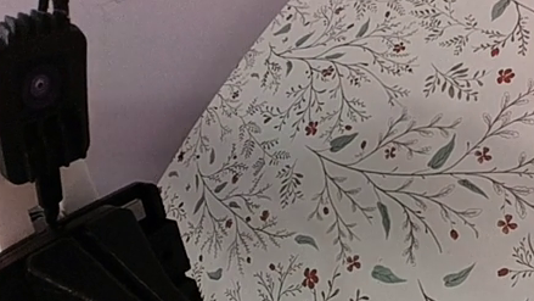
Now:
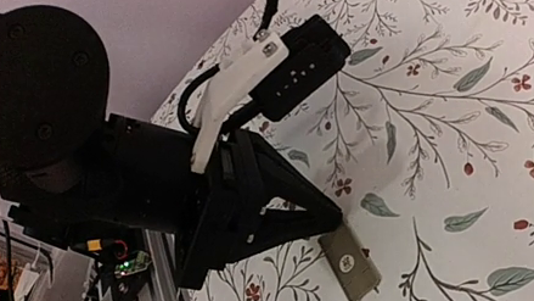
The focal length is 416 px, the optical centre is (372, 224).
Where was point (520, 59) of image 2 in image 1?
[478, 133]
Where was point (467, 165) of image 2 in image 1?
[452, 231]
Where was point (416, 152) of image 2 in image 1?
[408, 226]
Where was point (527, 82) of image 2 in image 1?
[487, 153]
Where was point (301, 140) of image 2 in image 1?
[304, 226]
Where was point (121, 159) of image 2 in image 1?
moved
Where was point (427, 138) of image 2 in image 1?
[415, 213]
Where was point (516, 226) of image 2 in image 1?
[499, 273]
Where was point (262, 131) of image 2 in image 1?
[263, 219]
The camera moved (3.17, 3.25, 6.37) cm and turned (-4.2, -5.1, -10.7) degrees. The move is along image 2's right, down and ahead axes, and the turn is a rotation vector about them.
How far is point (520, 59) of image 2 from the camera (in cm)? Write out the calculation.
Match in image 1: (478, 133)
Lens distortion: too large to triangulate
Depth by eye ~ 25.2 cm
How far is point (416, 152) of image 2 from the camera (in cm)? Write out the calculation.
Match in image 1: (408, 226)
Lens distortion: small
With the camera's turn undone = (408, 226) rotated by (4.2, 5.1, 10.7) degrees = (447, 206)
Parallax in y = 206 - 152 = 54 px
Pixels from centre = 206 - 224 = -18 px
Depth = (focal length * move down - pixels from centre * move ahead) / parallax = (416 * 3.25 - (-18) * 6.37) / 54 = (1352 - (-114.66)) / 54 = 1466.66 / 54 = 27.2 cm
